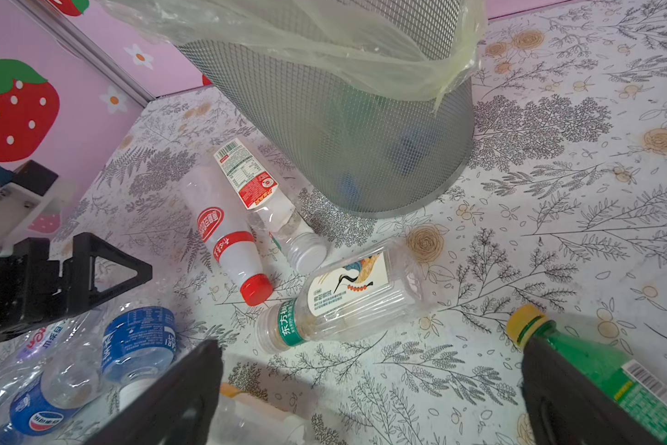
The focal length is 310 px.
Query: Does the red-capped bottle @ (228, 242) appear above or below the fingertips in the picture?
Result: Above
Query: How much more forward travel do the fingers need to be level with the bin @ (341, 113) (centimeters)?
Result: 15.4 cm
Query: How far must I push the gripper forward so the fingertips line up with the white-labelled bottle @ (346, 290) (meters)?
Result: 0.128 m
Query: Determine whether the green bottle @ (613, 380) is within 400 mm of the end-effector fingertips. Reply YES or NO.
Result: YES
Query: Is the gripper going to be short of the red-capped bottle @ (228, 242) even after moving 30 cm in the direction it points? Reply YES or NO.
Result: NO
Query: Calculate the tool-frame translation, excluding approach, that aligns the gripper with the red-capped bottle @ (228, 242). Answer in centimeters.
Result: Left 16.3 cm and down 13.2 cm
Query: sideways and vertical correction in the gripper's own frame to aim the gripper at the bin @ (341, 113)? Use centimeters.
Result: Left 1.9 cm and up 2.9 cm
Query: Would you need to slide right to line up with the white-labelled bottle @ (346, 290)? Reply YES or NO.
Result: NO
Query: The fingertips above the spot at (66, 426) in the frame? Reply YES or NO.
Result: YES
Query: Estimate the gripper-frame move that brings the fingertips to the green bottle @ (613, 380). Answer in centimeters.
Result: Right 14.0 cm, down 8.7 cm and forward 4.6 cm
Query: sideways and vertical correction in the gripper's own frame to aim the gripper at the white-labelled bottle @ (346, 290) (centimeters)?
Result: Left 1.9 cm and down 10.2 cm
